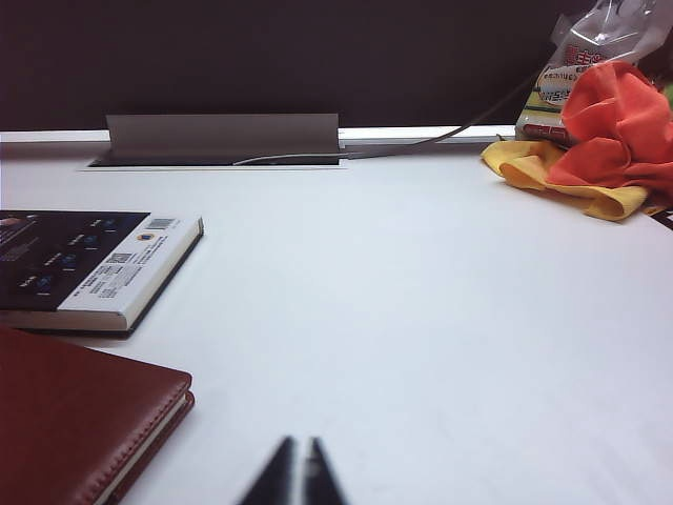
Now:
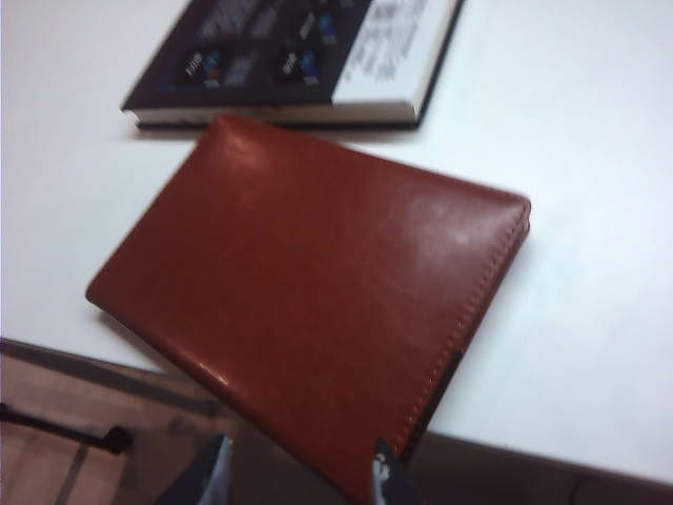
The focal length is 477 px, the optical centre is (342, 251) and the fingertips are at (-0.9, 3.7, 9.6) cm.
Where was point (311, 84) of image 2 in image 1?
[43, 296]
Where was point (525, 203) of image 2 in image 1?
[188, 378]
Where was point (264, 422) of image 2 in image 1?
out of view
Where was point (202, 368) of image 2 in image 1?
out of view
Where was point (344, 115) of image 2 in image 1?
[66, 317]
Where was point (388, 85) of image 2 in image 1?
[107, 301]
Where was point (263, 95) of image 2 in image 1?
out of view
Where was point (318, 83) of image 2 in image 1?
[49, 296]
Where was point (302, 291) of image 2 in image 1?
out of view
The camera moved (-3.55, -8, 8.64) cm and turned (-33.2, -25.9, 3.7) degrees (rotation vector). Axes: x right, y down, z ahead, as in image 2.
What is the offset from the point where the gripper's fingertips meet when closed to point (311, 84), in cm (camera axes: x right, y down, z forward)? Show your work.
Same point in image 1: (43, 296)
Lens distortion: small
Without the rotation = (43, 296) rotated by (33.2, 25.9, -3.7) degrees = (273, 24)
Parallax in y = 24 - 84 = -60 px
Pixels from centre = 24 - 251 = -227 px
Depth = (focal length · move down - pixels from centre · move ahead) / parallax = (477 · (-8) - (-227) · 8.64) / (-60) = (-3816 - (-1961.28)) / (-60) = -1854.72 / (-60) = 30.9 cm
Right of the camera = (x - centre x) · depth / focal length = (311 - 342) · 30.9 / 477 = -2.0 cm
Down from the camera = (y - centre y) · depth / focal length = (84 - 251) · 30.9 / 477 = -10.8 cm
Offset = (right, down, depth) - fingertips = (-2.0, -10.8, 30.9) - (-0.9, 3.7, 9.6) = (-1.1, -14.5, 21.3) cm
Between the fingers? no
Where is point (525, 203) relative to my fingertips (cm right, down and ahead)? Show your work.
Same point in image 1: (188, 378)
Lens distortion: small
Without the rotation = (188, 378) rotated by (33.2, 25.9, -3.7) degrees = (414, 91)
Parallax in y = 91 - 203 = -112 px
Pixels from centre = 91 - 251 = -160 px
Depth = (focal length · move down - pixels from centre · move ahead) / parallax = (477 · (-8) - (-160) · 8.64) / (-112) = (-3816 - (-1382.4)) / (-112) = -2433.6 / (-112) = 21.7 cm
Right of the camera = (x - centre x) · depth / focal length = (525 - 342) · 21.7 / 477 = 8.3 cm
Down from the camera = (y - centre y) · depth / focal length = (203 - 251) · 21.7 / 477 = -2.2 cm
Offset = (right, down, depth) - fingertips = (8.3, -2.2, 21.7) - (-0.9, 3.7, 9.6) = (9.2, -5.9, 12.1) cm
Between the fingers? no
